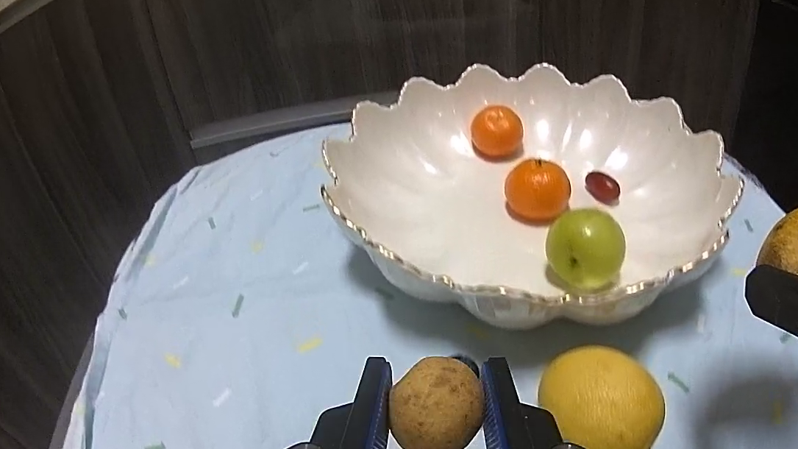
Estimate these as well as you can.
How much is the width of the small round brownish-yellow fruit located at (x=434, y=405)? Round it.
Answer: 1 in
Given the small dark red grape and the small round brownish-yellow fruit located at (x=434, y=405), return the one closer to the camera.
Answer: The small round brownish-yellow fruit
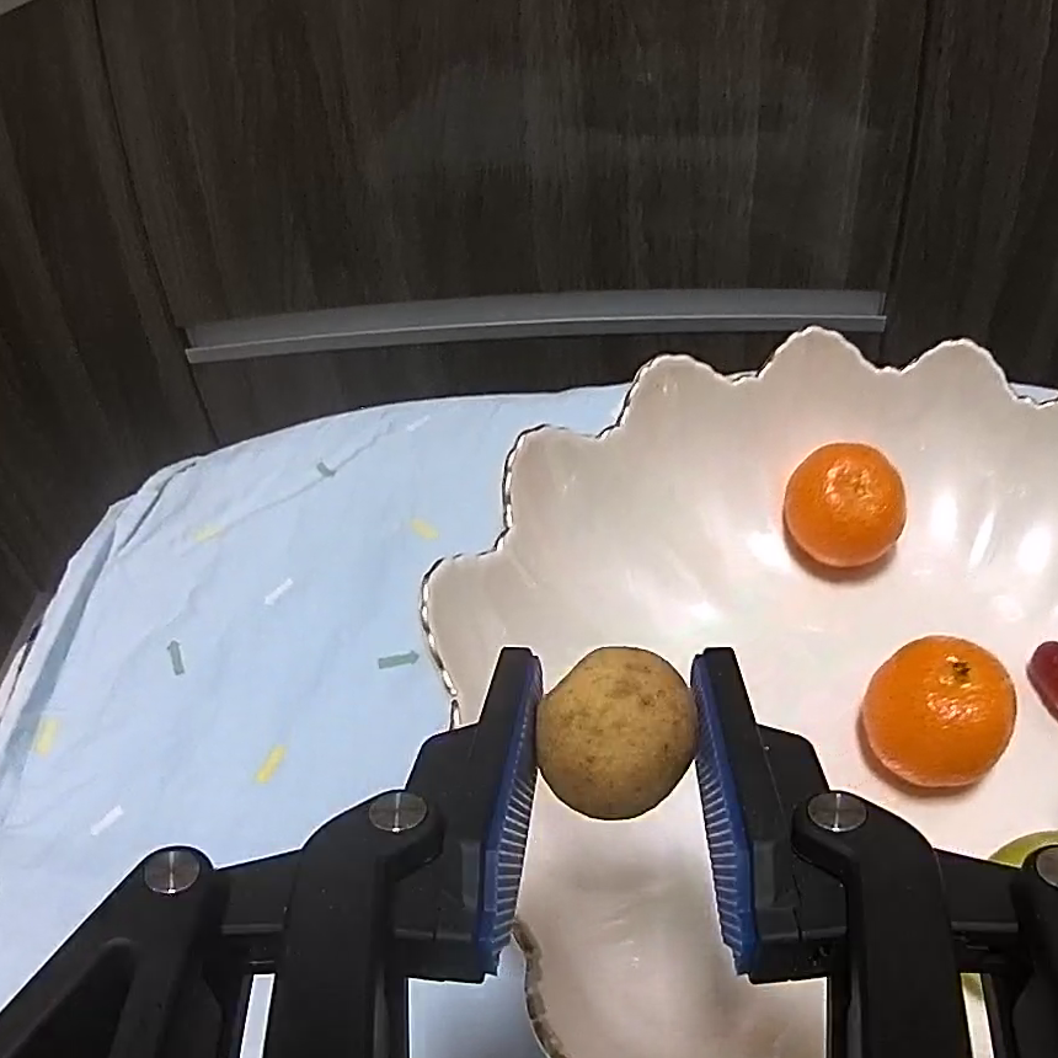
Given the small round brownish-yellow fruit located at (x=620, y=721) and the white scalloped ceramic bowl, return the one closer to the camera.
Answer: The small round brownish-yellow fruit
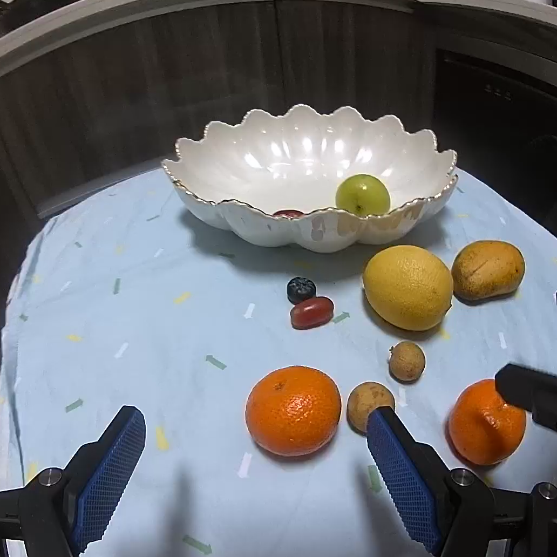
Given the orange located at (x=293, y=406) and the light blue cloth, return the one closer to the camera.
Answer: The orange
